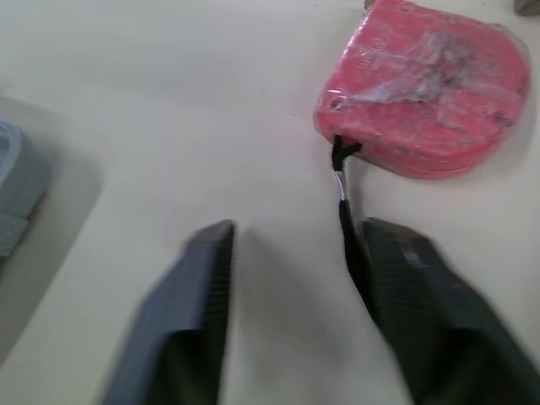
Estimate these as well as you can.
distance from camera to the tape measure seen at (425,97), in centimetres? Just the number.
10.0
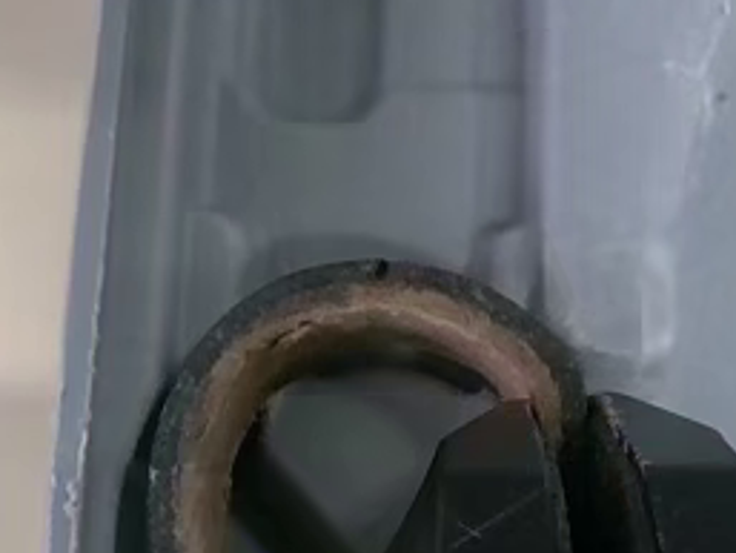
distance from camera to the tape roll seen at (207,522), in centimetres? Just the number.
10.0
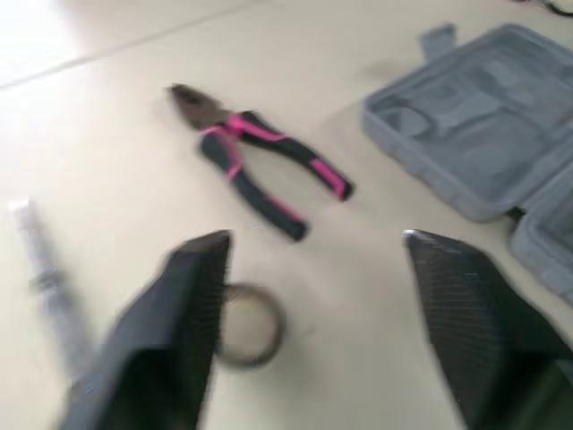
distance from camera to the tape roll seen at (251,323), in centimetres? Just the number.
17.7
